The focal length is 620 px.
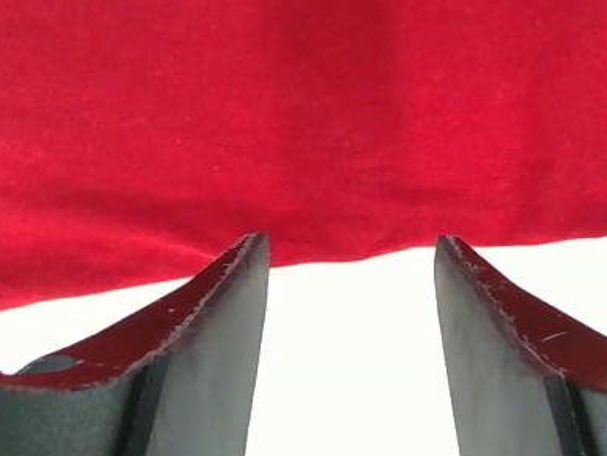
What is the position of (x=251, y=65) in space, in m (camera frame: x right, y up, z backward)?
(-0.017, 0.055, -0.208)

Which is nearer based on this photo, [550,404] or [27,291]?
[550,404]

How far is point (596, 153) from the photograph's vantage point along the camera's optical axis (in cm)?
20.3

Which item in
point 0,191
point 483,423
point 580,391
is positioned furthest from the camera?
point 0,191

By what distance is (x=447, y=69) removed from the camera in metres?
0.198

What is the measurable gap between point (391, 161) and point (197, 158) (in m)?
0.070

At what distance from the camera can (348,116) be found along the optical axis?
0.210 metres

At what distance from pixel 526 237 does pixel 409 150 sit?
54 millimetres

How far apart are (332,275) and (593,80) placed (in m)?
0.117

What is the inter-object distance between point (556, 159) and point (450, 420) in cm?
12.4

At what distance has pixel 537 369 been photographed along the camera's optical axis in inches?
2.83

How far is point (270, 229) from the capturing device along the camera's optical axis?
23.4 centimetres

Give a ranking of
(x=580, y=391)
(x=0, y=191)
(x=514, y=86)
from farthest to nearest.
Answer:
(x=0, y=191)
(x=514, y=86)
(x=580, y=391)

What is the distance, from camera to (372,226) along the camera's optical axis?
228 mm

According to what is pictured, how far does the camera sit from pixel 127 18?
0.207 metres

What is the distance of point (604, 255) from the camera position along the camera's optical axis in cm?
22.1

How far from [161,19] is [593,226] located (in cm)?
16.6

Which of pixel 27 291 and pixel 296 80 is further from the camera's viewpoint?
pixel 27 291

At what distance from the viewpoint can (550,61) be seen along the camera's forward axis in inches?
7.55

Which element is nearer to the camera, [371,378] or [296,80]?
[296,80]

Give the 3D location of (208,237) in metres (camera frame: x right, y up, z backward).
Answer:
(-0.035, -0.003, -0.239)

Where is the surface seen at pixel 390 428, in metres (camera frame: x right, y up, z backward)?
(0.038, -0.086, -0.274)

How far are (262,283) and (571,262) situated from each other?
0.135 metres
